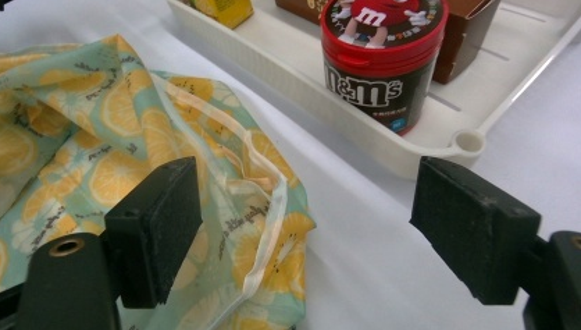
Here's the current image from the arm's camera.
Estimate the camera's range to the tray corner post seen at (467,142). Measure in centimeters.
The camera is 15.6 cm from the tray corner post seen at (467,142).
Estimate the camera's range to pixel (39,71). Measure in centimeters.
The camera is 19.8 cm from pixel (39,71).
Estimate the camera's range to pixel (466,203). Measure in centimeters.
The camera is 7.6 cm from pixel (466,203).
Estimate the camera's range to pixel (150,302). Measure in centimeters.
The camera is 6.9 cm from pixel (150,302).
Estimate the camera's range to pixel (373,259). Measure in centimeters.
The camera is 16.6 cm from pixel (373,259).
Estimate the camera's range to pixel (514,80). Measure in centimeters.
The camera is 21.2 cm from pixel (514,80).
